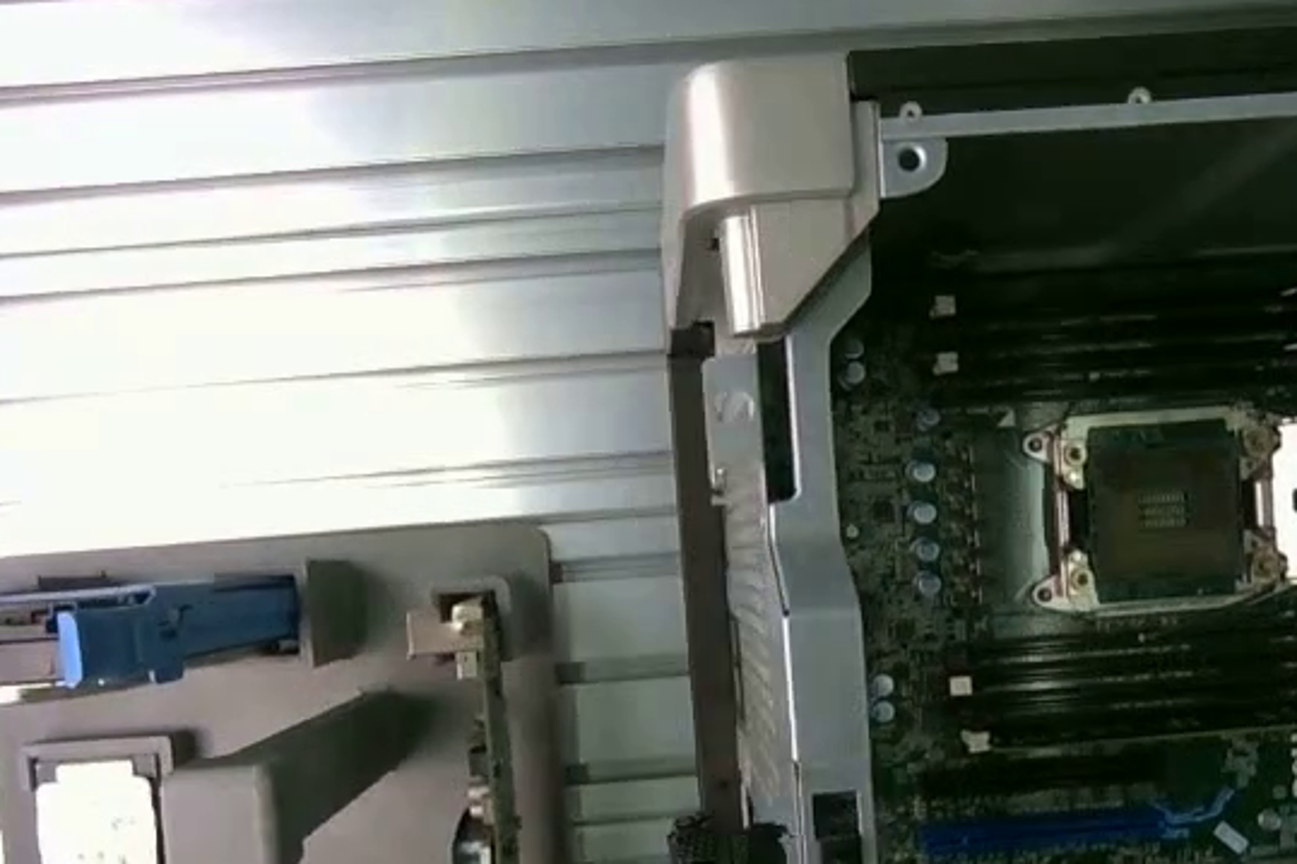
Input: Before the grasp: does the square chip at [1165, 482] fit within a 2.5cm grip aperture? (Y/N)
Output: N.
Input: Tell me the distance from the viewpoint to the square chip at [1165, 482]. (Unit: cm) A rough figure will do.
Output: 35cm.
